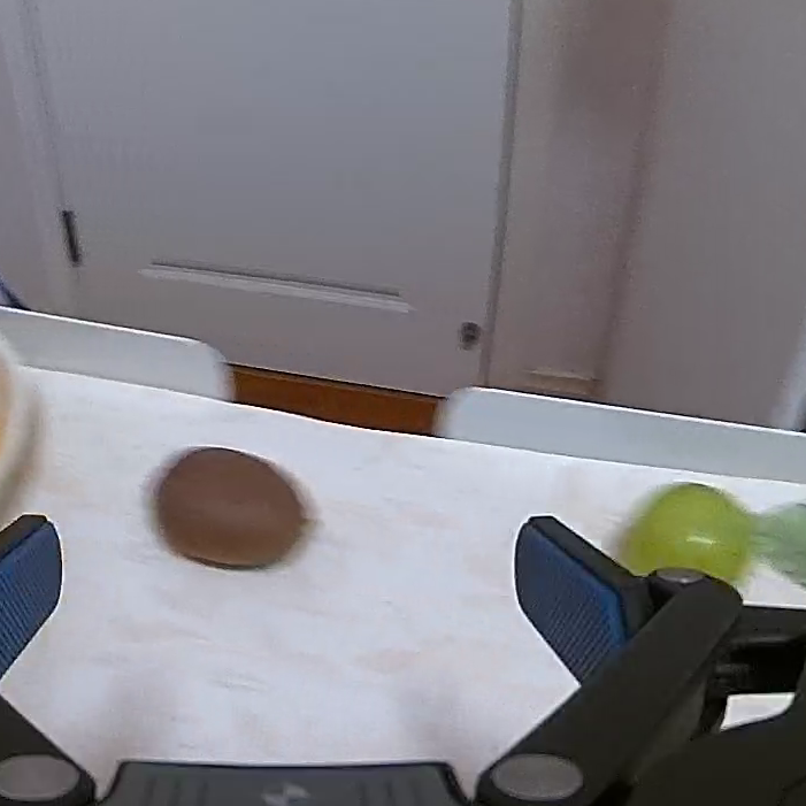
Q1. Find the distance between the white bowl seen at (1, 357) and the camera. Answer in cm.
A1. 39 cm

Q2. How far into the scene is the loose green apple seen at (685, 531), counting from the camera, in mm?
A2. 270 mm

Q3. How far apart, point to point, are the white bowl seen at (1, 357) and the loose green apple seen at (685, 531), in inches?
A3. 12 in

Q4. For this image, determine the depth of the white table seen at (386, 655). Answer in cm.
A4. 29 cm

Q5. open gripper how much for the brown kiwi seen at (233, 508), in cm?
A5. 6 cm

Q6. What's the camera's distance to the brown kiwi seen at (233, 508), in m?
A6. 0.32 m

